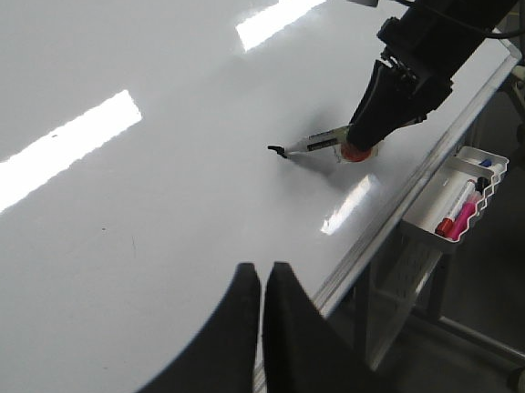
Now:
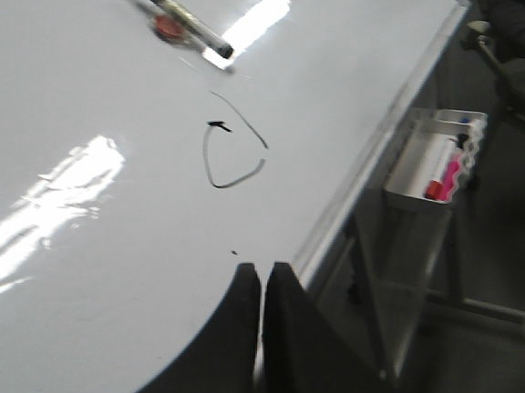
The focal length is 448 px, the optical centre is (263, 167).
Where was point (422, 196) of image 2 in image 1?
[434, 230]
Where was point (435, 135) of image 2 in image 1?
[456, 172]
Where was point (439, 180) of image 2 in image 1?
[453, 219]
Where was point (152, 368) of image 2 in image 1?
hidden
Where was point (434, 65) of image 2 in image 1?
[476, 117]
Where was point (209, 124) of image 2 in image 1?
[268, 147]
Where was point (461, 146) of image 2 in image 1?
[481, 191]
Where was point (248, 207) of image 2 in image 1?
[292, 230]
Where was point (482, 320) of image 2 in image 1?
[452, 339]
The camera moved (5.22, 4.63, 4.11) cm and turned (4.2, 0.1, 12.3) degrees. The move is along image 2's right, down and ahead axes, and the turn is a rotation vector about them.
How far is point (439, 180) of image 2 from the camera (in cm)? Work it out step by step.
In image 1: (453, 219)
Lens distortion: small
Without the rotation = (453, 219) rotated by (-4.2, -0.1, -12.3) degrees = (464, 210)
Disparity in y = 210 - 180 = 30 px
Pixels from centre = 210 - 167 = 43 px
Depth = (focal length · move down - pixels from centre · move ahead) / disparity = (448 · 4.63 - 43 · 4.11) / 30 = (2074.24 - 176.73) / 30 = 1897.51 / 30 = 63.3 cm
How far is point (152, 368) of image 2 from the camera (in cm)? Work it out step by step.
In image 1: hidden, so can't triangulate
Estimated depth ≈ 26.7 cm
